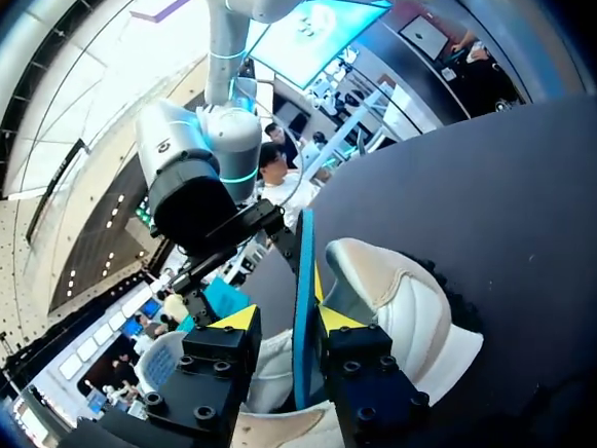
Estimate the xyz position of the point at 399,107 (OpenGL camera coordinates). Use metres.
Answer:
(0.850, 0.965, -1.483)

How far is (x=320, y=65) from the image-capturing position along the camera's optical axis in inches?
42.68

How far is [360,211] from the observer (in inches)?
17.49

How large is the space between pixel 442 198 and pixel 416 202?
0.051 meters

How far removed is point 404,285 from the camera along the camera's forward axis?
9.0 cm

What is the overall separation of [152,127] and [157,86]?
5.444m

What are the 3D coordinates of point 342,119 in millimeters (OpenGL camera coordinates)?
(652, 1503, -2846)

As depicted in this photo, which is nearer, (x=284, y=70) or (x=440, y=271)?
(x=440, y=271)

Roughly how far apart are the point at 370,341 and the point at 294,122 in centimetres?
559.5

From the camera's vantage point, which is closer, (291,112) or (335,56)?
(335,56)

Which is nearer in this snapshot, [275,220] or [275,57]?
[275,220]

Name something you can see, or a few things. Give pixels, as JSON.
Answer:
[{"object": "dark grey table", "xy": [536, 198]}]

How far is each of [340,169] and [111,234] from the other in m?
7.037

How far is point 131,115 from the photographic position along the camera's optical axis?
11.444 ft

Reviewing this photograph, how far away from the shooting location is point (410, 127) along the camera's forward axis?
5.219 ft

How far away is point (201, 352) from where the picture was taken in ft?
0.230

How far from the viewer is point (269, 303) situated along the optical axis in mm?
511

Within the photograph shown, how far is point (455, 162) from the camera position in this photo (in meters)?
0.245
